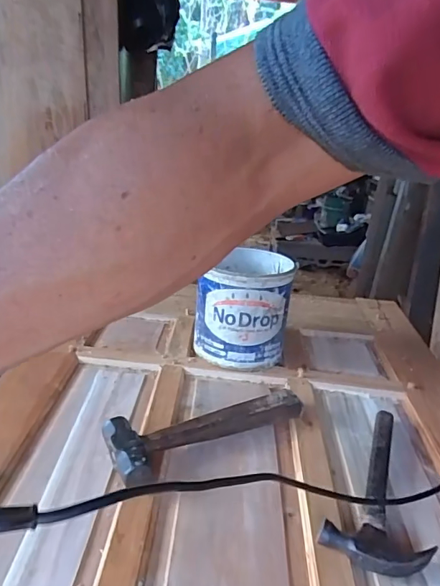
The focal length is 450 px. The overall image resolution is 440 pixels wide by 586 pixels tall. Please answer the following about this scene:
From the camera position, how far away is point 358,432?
2.380ft

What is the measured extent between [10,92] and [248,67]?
1285 mm

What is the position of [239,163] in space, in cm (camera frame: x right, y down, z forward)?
(0.7, -5.2, 18.1)

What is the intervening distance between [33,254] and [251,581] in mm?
462

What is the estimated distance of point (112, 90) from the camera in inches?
50.70

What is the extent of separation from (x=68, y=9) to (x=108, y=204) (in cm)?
124.5

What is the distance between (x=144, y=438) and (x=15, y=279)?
48.5 centimetres

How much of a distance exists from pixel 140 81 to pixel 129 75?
63 millimetres

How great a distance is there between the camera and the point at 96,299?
7.10 inches

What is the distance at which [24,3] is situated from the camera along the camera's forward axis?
1.11 m

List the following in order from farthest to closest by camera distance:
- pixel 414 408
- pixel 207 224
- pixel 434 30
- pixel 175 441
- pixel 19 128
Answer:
pixel 19 128 > pixel 414 408 > pixel 175 441 > pixel 207 224 > pixel 434 30

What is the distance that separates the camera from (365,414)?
2.534ft

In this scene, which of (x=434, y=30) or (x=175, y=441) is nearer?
(x=434, y=30)

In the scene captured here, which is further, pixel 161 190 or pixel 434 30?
pixel 161 190

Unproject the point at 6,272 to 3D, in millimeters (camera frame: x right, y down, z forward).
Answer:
(-81, -8, 162)

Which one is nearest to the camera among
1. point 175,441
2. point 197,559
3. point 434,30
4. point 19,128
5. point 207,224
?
point 434,30

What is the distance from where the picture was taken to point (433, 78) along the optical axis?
0.482 feet

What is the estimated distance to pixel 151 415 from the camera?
0.69 metres

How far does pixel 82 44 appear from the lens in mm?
1186

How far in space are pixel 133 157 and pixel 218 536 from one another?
1.630 ft

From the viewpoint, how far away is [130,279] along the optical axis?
0.591ft

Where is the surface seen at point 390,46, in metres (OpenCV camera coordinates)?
(0.052, -0.076, 0.141)

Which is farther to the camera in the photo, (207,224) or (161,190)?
(207,224)
